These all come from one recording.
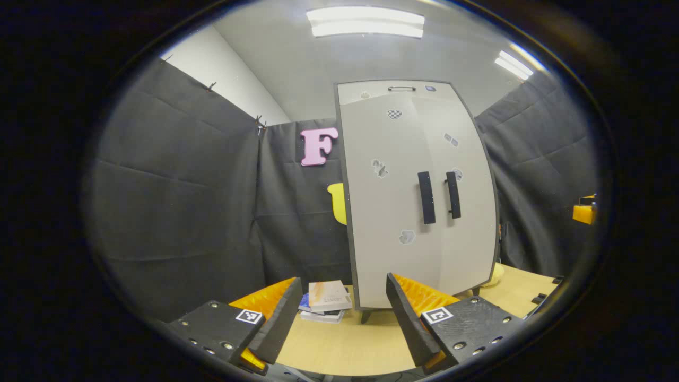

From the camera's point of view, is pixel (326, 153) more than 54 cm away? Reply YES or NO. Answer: YES.
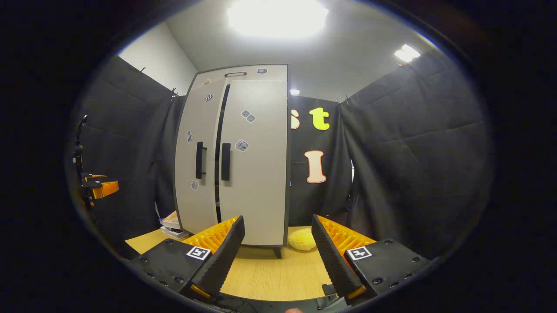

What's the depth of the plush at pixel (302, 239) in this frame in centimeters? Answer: From where the picture was taken, the plush at pixel (302, 239) is about 57.0 cm away.
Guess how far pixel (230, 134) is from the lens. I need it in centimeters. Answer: The range from the camera to pixel (230, 134) is 44.8 cm.
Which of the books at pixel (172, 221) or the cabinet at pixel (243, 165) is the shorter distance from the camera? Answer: Looking at the books at pixel (172, 221) and the cabinet at pixel (243, 165), the camera sits closer to the cabinet.
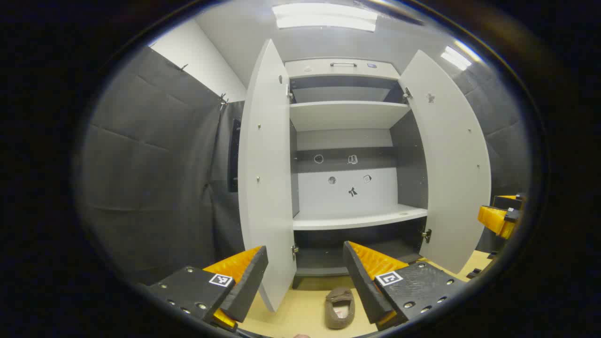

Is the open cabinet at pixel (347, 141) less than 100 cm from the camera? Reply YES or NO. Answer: YES.
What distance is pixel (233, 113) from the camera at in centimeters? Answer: From the viewpoint of this photo, pixel (233, 113) is 97.8 cm away.
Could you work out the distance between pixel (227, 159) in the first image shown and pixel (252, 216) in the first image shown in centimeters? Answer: A string stretched from pixel (227, 159) in the first image shown to pixel (252, 216) in the first image shown would measure 46.6 cm.
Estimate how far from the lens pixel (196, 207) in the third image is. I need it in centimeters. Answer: Pixel (196, 207) in the third image sits 79.2 cm from the camera.
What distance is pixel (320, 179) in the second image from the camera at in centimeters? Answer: The image puts pixel (320, 179) in the second image at a depth of 112.2 cm.
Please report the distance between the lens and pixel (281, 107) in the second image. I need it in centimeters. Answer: The distance from the camera to pixel (281, 107) in the second image is 50.6 cm.
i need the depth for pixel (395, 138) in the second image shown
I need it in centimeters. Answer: The scene depth at pixel (395, 138) in the second image shown is 63.6 cm.
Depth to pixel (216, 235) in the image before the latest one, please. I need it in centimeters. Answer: The distance from the camera to pixel (216, 235) in the image before the latest one is 9.5 cm.
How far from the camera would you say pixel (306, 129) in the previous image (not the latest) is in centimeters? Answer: The camera is separated from pixel (306, 129) in the previous image (not the latest) by 120.2 cm.
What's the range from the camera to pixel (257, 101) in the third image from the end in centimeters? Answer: Measured from the camera, pixel (257, 101) in the third image from the end is 167.4 cm away.
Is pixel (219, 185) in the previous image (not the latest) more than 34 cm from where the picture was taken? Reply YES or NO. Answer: YES.
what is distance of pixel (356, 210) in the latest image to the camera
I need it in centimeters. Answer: By my estimate, pixel (356, 210) in the latest image is 64.5 cm from the camera.
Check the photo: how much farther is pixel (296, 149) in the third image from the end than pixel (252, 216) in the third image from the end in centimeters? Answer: Pixel (296, 149) in the third image from the end is farther from the camera than pixel (252, 216) in the third image from the end by 18.1 cm.
